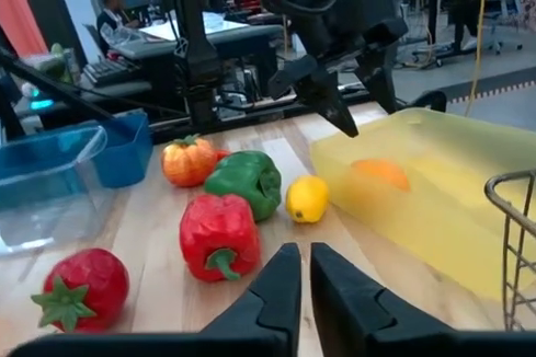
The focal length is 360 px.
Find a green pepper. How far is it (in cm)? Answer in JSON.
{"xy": [246, 175], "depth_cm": 38.4}
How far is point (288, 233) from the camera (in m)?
0.391
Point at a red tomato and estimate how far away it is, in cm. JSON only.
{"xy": [82, 299], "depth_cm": 27.3}
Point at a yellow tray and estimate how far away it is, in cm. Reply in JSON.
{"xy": [449, 149], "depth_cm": 46.7}
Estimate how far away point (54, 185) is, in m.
0.396
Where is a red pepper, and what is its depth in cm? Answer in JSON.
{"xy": [218, 233], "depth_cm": 30.2}
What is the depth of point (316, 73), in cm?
35.6
